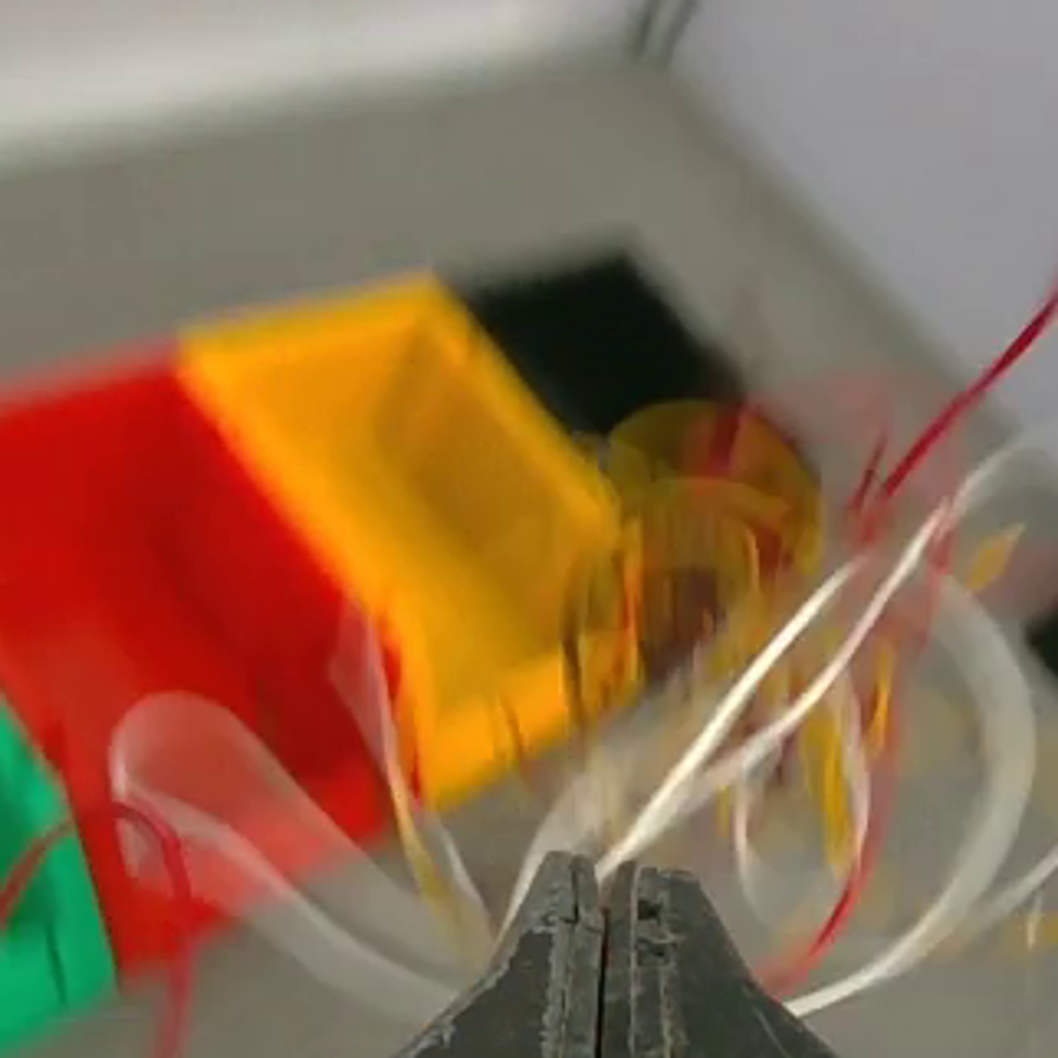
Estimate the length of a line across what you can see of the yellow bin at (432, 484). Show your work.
True size: about 19.0 cm
Edges: (322, 301), (567, 728)
Size in the image = sqrt((567 - 322)^2 + (728 - 301)^2) = 492 px
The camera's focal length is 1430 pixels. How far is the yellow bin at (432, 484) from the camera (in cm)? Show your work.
Distance from the camera = focal length * true size / size in the image = 1430 * 19.0 / 492 = 55.2 cm
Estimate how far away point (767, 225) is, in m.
0.876
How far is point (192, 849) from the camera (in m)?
0.467
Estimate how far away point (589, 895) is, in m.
0.129
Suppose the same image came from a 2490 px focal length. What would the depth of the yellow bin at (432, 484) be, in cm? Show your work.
Distance from the camera = focal length * true size / size in the image = 2490 * 19.0 / 492 = 96.2 cm
